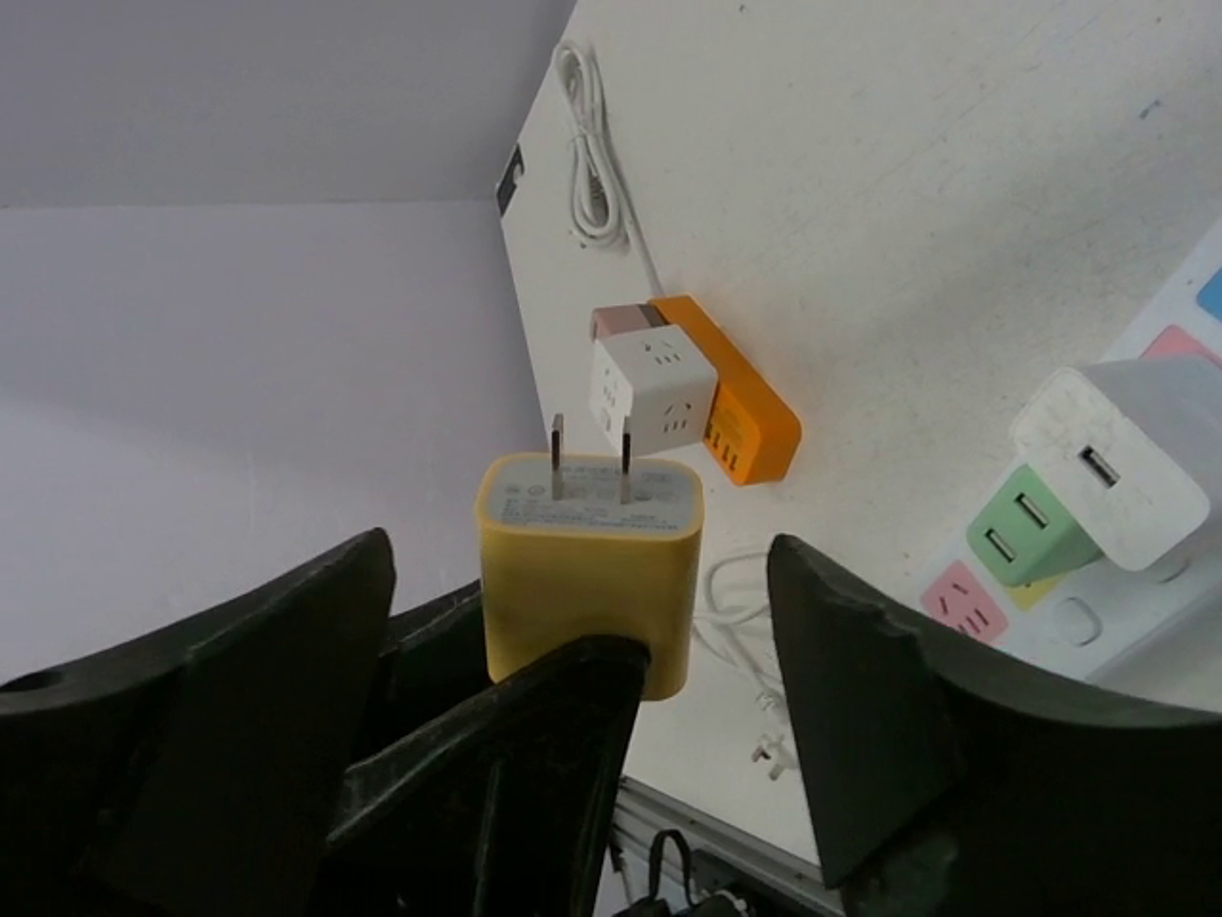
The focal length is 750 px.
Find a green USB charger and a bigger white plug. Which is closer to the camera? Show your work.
Green USB charger: at (1024, 535), depth: about 23.6 cm
Bigger white plug: at (1121, 438), depth: about 19.3 cm
Depths: 19.3 < 23.6
Answer: bigger white plug
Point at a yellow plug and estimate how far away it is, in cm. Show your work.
Position in the image: (587, 535)
Endpoints: (479, 543), (698, 567)
Apparent span = sqrt((698 - 479)^2 + (567 - 543)^2) = 220 px
Actual span: about 4.1 cm
Depth = focal length * actual span / apparent span = 750 * 4.1 / 220 = 14.0 cm
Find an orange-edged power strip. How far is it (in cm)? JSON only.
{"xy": [753, 434], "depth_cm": 44.3}
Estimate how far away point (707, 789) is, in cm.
64.4
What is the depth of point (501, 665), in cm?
15.6
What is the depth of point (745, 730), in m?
0.569
